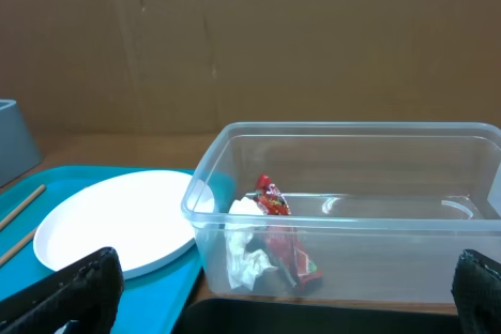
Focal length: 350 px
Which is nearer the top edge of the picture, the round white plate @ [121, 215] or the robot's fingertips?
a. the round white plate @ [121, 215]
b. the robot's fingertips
a.

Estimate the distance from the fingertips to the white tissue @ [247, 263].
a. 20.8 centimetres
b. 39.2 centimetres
a.

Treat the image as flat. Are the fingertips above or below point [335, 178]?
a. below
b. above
a.

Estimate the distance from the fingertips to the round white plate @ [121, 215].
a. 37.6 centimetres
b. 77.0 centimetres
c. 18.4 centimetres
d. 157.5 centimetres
a.

